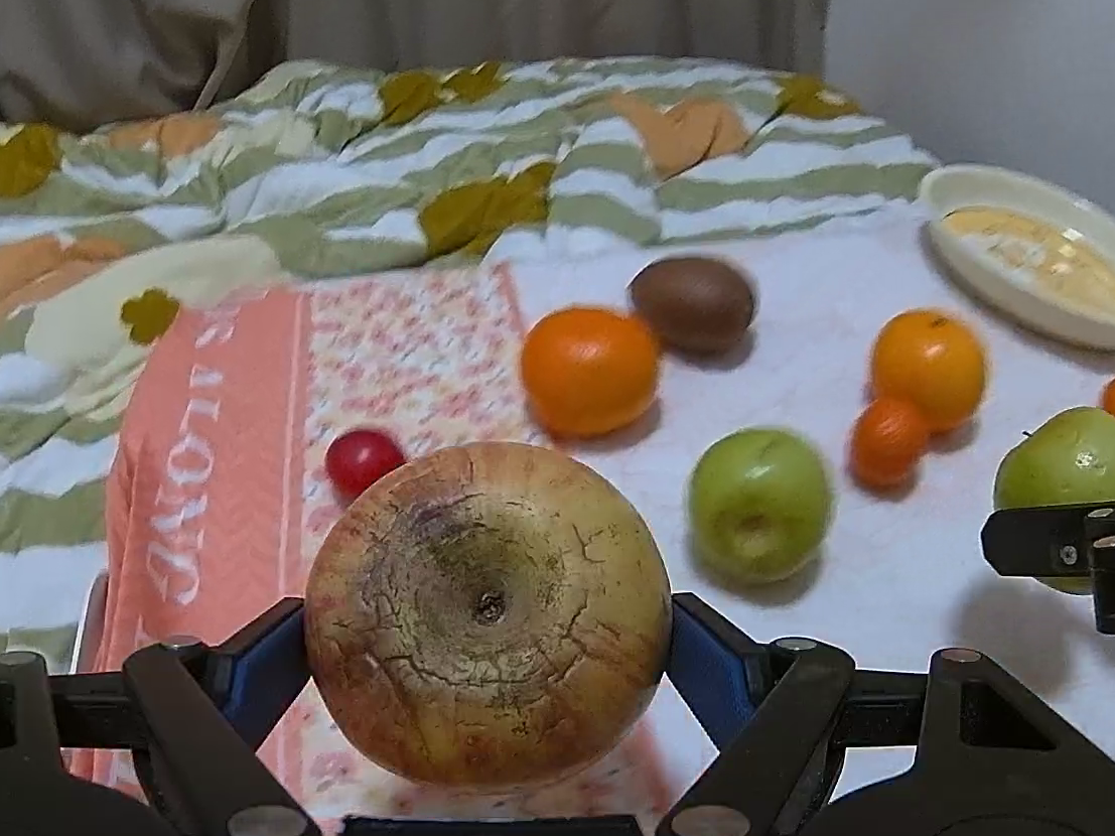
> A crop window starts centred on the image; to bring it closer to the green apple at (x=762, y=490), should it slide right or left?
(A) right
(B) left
(A) right
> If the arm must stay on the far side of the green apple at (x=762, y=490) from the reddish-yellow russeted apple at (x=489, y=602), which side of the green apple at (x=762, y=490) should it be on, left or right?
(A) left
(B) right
(B) right
